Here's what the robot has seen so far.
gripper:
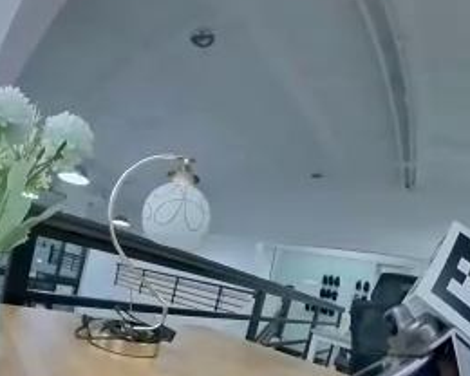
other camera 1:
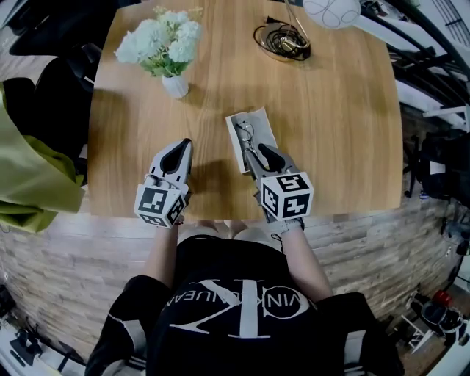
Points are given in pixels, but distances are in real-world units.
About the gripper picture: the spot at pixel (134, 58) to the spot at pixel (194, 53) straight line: 0.71 m.
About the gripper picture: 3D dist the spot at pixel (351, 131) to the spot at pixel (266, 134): 1.26 m.
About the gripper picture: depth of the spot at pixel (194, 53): 3.20 m.
